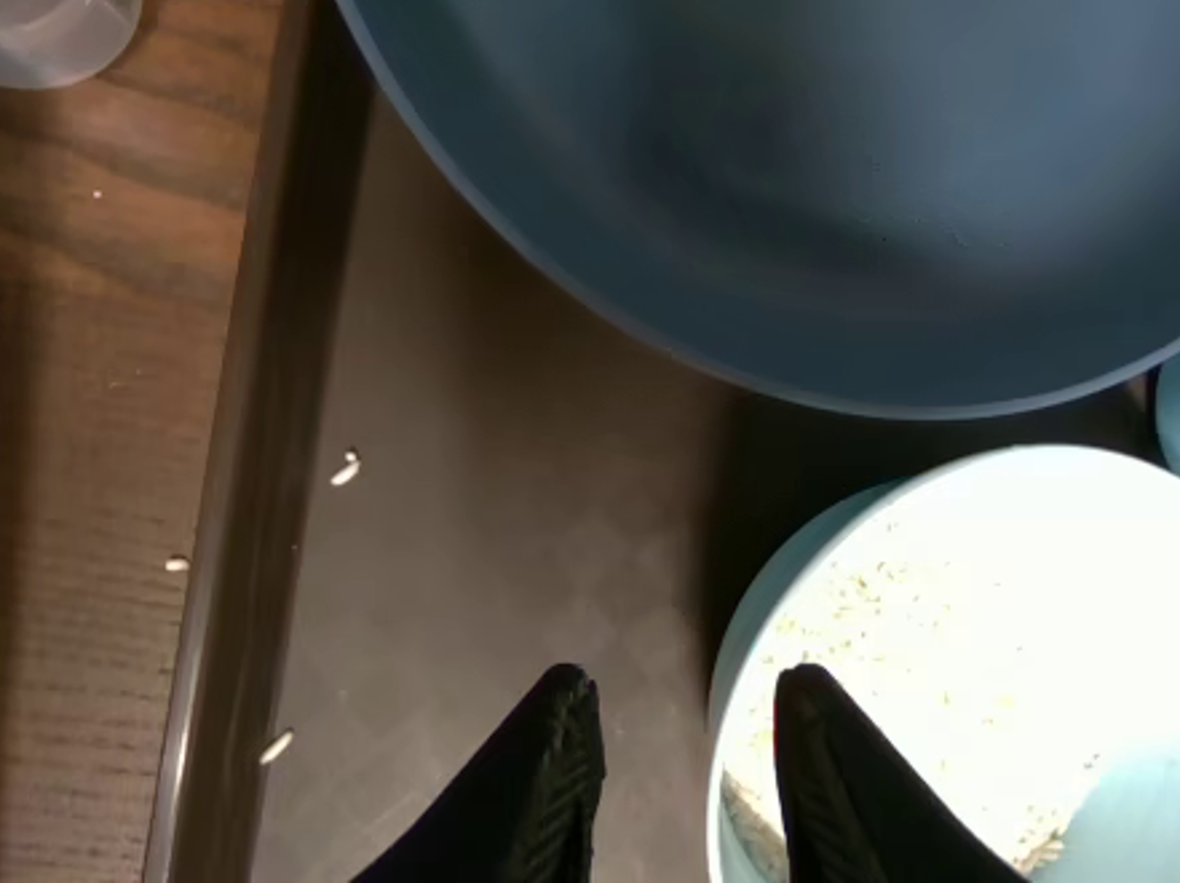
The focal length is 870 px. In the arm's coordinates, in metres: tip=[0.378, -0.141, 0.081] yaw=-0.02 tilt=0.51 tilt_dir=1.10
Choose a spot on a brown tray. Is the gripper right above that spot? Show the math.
Brown tray: at (568, 509)
Going straight down, the gripper lands at: (573, 562)
Gap right in the picture ≈ -0.001 m
Gap up in the picture ≈ 0.011 m
Picture right, in the arm's axes = (cos(yaw), sin(yaw)) = (cos(-0.02), sin(-0.02)) = (1.000, -0.020)
Picture up, in the arm's axes = (-sin(yaw), cos(yaw)) = (0.020, 1.000)
Move = gap right × picture right + gap up × picture up = -0.001 × (1.000, -0.020) + 0.011 × (0.020, 1.000) = (-0.001, 0.011) m
Target = tip + move = (0.378, -0.141) + (-0.001, 0.011) = (0.377, -0.130) m
Length of the move = √((-0.001)² + 0.011²) = 0.011 m
Lined up (within 0.02 m)? 0.011 < 0.02, so yes
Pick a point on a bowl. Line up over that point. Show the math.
Bowl: at (1167, 627)
Going straight down, the gripper lands at: (573, 562)
Gap right in the picture ≈ 0.118 m
Gap up in the picture ≈ -0.012 m
Picture right, in the arm's axes = (cos(yaw), sin(yaw)) = (cos(-0.02), sin(-0.02)) = (1.000, -0.020)
Picture up, in the arm's axes = (-sin(yaw), cos(yaw)) = (0.020, 1.000)
Move = gap right × picture right + gap up × picture up = 0.118 × (1.000, -0.020) + (-0.012) × (0.020, 1.000) = (0.118, -0.014) m
Target = tip + move = (0.378, -0.141) + (0.118, -0.014) = (0.496, -0.155) m
Length of the move = √(0.118² + (-0.014)²) = 0.119 m
Lined up to begin with (within 0.02 m)? 0.119 ≥ 0.02, so no
